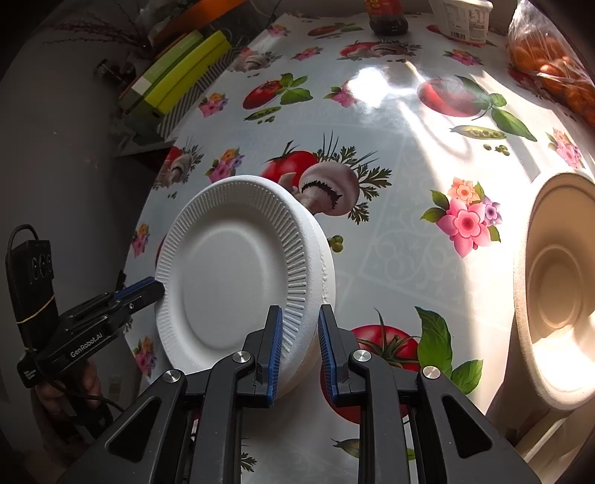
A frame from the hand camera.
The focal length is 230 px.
Which is nearest the camera out of the spot at pixel (x=215, y=237) and the spot at pixel (x=356, y=384)?
the spot at pixel (x=356, y=384)
Guess how far the spot at pixel (x=315, y=195) is from the lens.
17.7 cm
how much further back is the spot at pixel (x=113, y=277) compared to the spot at pixel (x=350, y=401)
79.7 cm
At what distance from the camera does the spot at pixel (x=421, y=197) appear?
13.9 cm
Does the spot at pixel (x=151, y=181) lie beyond 60 cm of the camera?
yes
